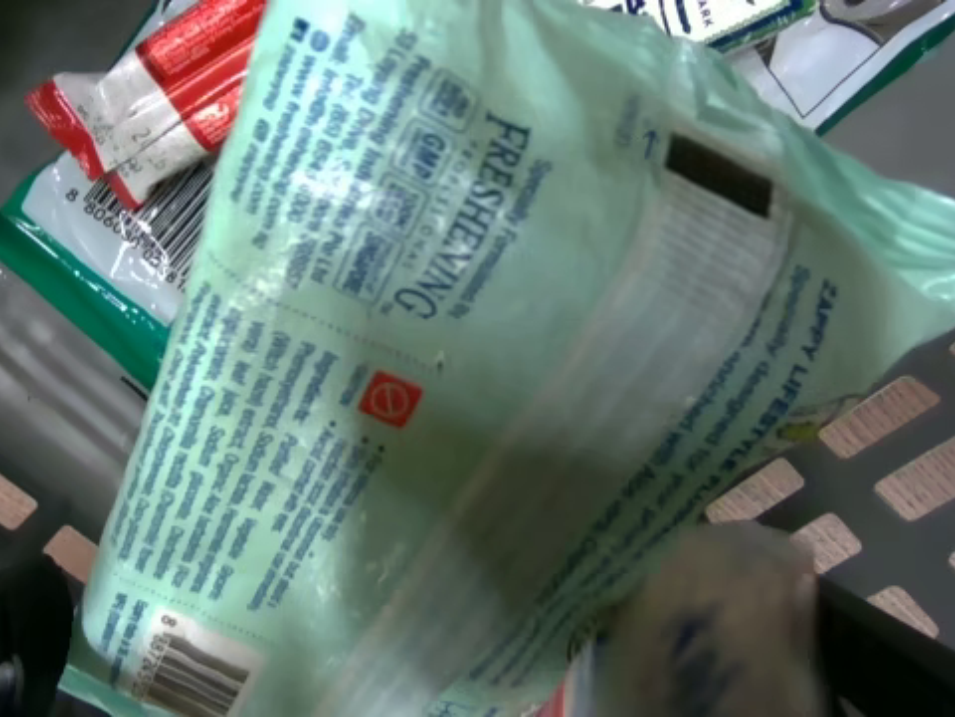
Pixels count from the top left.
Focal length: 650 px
How far are you from the barcode at pixel (x=160, y=228)? Measure from the fingertips. Give it in cm.
Answer:
Estimated at 12.1 centimeters.
